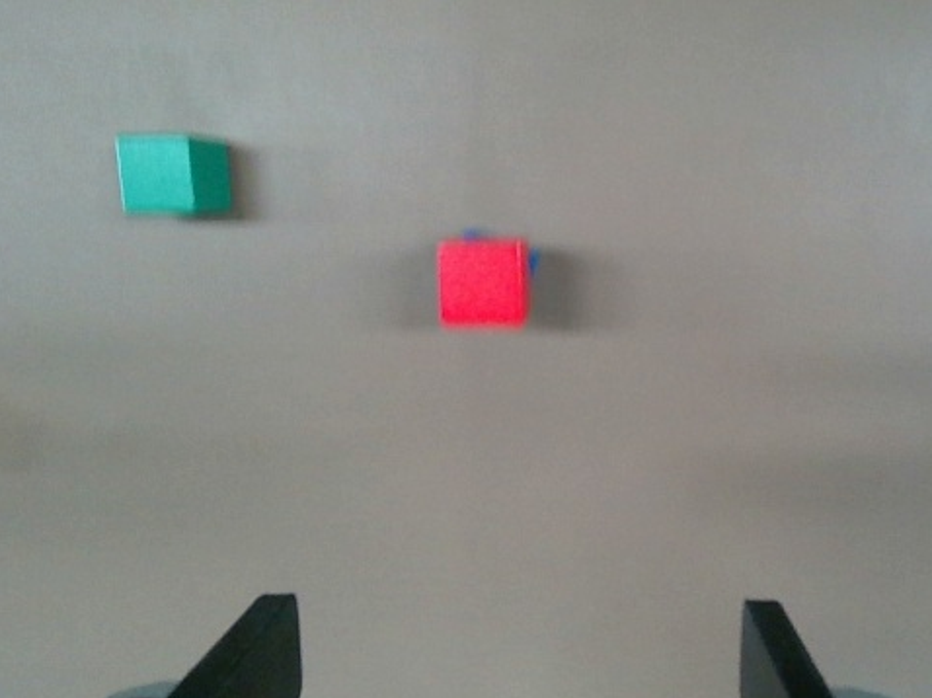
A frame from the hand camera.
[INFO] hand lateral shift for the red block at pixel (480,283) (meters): 0.046 left
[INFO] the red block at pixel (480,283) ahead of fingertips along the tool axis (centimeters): 30.6
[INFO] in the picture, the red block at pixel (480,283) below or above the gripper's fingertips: above
